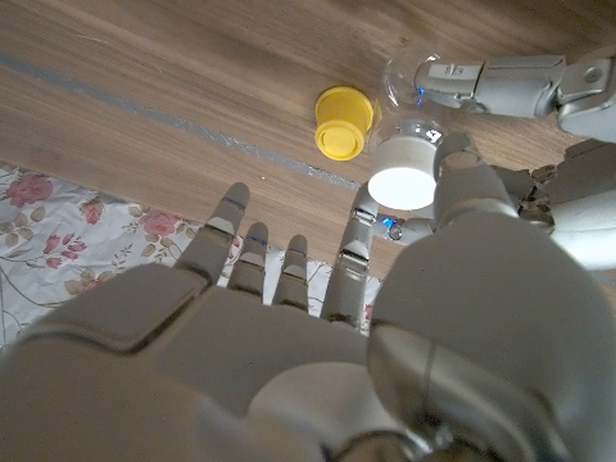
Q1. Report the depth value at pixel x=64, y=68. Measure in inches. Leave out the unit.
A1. 11.7

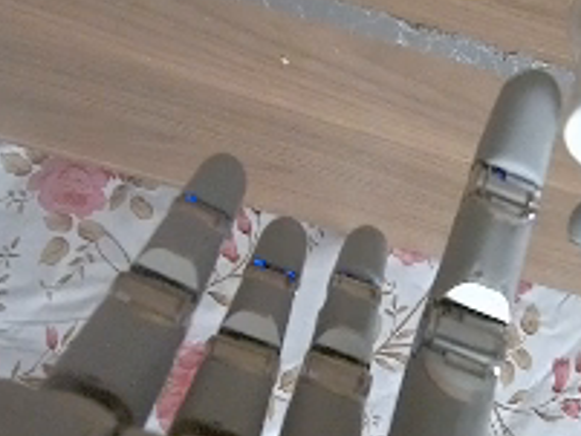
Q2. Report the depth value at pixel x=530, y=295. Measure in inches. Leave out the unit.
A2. 21.7

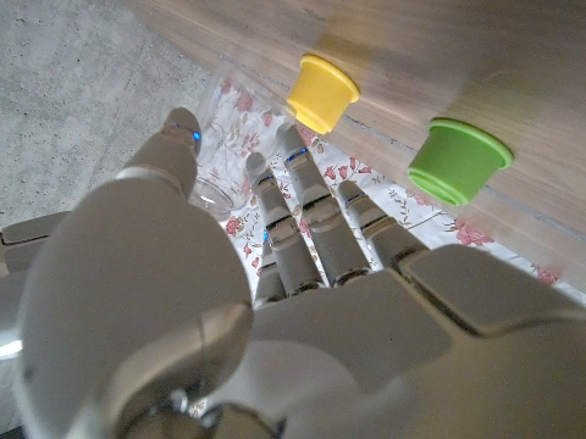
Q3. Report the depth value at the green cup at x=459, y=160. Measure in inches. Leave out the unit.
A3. 6.6

